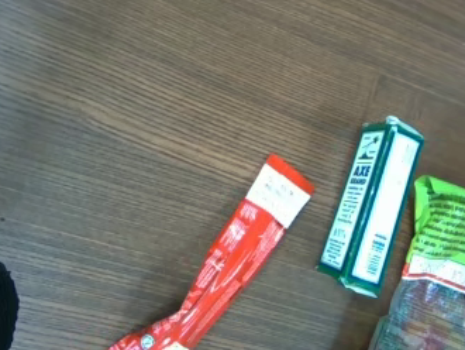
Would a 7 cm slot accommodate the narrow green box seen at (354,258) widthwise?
yes
